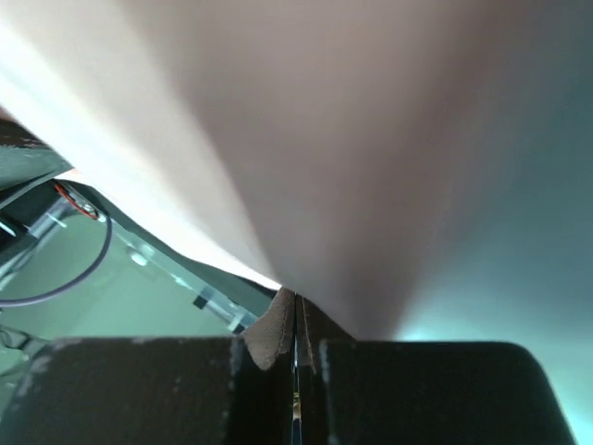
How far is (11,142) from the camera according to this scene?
18.2cm

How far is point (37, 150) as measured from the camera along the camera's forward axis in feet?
0.63

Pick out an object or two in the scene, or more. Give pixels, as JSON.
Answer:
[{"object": "cloth", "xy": [373, 137]}]

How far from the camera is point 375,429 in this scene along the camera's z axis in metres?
0.03

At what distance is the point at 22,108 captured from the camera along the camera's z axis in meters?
0.18

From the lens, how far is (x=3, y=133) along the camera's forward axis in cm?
18.0

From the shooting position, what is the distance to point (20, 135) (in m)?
0.18
